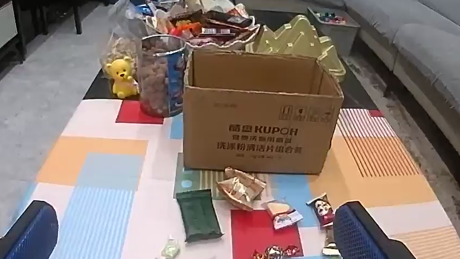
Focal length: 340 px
(1) In a smallest-to-largest lineup, would putting the dark green packet at (197,209) after the brown cardboard box at (255,112) be a mistake?
Solution: yes
(2) In the sentence 'the brown cardboard box at (255,112) is ___ than the dark green packet at (197,209)', which word makes the sentence true, smaller or bigger?
Solution: bigger
